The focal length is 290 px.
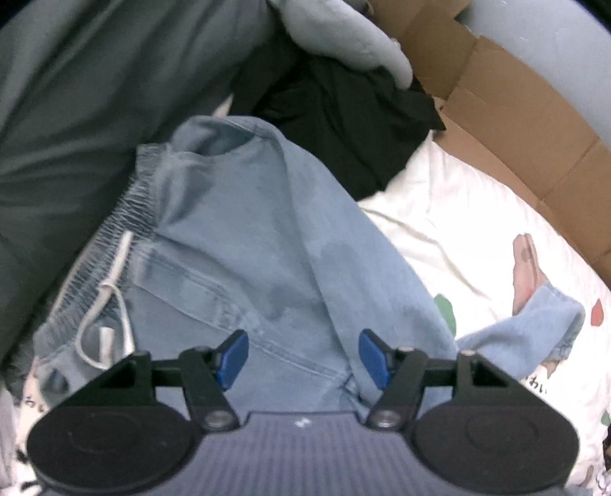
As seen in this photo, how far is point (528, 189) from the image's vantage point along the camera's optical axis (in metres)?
0.448

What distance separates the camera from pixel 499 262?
0.351 metres

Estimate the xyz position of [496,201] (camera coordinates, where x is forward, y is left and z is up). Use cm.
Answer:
(39.1, -32.8, 11.3)

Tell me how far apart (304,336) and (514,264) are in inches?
13.81

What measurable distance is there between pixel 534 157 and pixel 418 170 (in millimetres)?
323

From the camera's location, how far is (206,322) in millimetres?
263

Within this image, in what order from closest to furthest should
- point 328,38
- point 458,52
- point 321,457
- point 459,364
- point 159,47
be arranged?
point 321,457, point 459,364, point 159,47, point 328,38, point 458,52

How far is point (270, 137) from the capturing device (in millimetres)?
292

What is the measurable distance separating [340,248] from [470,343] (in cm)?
19.0

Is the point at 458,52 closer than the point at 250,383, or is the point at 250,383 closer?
the point at 250,383

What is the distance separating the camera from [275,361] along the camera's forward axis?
0.846 ft

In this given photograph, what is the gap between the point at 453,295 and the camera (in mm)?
327

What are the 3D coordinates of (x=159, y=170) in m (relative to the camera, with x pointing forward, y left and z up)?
(0.277, 0.167, 0.111)

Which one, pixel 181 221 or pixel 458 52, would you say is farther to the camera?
pixel 458 52

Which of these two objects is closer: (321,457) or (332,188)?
(321,457)

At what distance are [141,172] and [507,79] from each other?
0.621 m

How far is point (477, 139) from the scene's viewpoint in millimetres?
476

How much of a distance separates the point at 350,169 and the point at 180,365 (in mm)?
296

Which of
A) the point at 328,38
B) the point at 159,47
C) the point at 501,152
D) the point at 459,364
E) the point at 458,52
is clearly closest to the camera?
the point at 459,364

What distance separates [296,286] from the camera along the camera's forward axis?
267 millimetres

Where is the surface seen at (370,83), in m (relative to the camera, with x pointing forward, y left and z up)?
(0.298, -0.084, 0.237)

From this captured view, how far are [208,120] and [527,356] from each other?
0.483 m

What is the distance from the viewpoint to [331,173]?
0.317 metres
